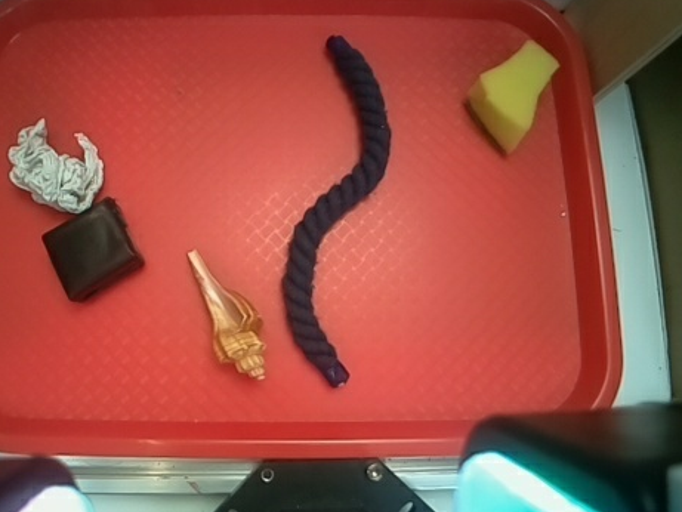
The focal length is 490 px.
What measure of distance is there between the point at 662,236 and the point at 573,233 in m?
0.069

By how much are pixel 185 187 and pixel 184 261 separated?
0.048 meters

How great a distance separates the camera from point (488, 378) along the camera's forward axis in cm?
31.0

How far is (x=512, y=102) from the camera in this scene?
1.056ft

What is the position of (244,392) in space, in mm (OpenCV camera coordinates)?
(-57, 83, 287)

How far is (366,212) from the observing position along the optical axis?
0.322m

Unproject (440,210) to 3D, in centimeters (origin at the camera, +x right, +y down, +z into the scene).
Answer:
(6.4, -2.9, 32.9)

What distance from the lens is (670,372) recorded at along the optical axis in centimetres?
33.7

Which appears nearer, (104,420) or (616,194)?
(104,420)

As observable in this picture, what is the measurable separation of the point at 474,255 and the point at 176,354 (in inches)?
7.82

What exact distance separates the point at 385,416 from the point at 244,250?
0.441 ft

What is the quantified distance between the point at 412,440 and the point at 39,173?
0.276 m

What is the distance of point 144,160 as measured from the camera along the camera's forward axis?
0.307m

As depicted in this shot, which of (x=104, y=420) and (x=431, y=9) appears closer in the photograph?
(x=104, y=420)

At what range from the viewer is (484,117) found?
337 millimetres

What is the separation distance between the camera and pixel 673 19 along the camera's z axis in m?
0.278

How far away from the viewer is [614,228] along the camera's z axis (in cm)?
35.3

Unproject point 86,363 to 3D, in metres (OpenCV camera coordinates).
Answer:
(-0.154, 0.064, 0.276)

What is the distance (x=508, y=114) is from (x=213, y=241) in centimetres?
20.1

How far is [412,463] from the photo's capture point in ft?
0.946
